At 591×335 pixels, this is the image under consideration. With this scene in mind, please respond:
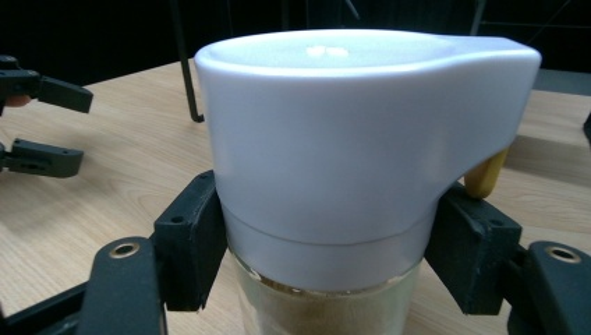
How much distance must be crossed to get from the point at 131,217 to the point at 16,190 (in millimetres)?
91

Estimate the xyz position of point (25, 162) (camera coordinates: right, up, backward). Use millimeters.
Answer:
(-156, 3, -174)

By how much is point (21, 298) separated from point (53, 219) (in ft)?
0.17

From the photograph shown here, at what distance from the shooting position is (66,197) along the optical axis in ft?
0.64

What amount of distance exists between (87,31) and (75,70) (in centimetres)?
11.6

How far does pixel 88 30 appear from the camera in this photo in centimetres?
86.1

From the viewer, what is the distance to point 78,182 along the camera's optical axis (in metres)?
0.21

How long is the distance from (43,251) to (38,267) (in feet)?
0.03

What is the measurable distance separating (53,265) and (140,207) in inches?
2.02

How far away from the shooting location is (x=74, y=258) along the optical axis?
0.15 m

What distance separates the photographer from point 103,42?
2.959 ft

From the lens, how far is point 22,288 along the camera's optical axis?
141mm

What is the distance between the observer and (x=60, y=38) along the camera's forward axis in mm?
815

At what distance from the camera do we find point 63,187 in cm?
20.4

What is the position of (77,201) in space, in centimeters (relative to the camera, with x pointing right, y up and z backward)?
(-13.9, -2.2, -19.2)

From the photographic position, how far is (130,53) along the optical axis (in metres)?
0.97

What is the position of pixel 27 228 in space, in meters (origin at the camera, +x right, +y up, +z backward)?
(-0.153, -0.035, -0.171)
